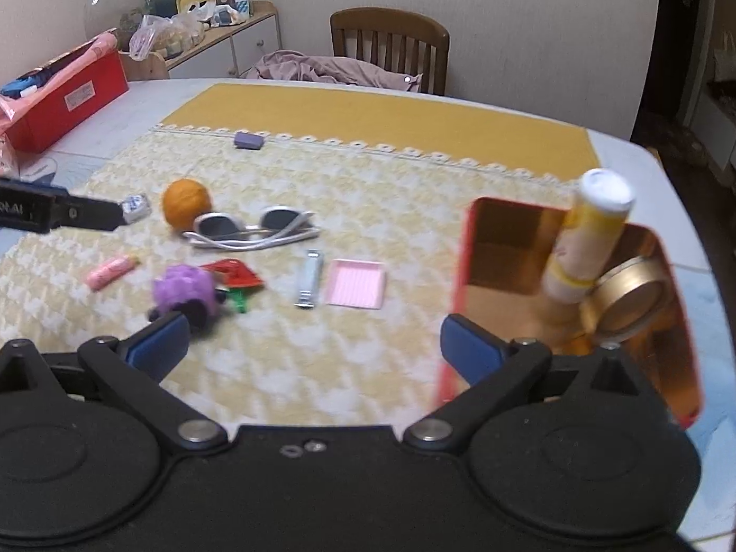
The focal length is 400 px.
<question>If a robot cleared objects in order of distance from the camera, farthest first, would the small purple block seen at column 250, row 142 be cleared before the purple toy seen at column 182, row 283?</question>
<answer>yes</answer>
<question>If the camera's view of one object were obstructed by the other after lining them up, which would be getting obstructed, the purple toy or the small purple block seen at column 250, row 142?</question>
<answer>the small purple block</answer>
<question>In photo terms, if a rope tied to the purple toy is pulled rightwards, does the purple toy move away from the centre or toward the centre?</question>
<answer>toward the centre</answer>
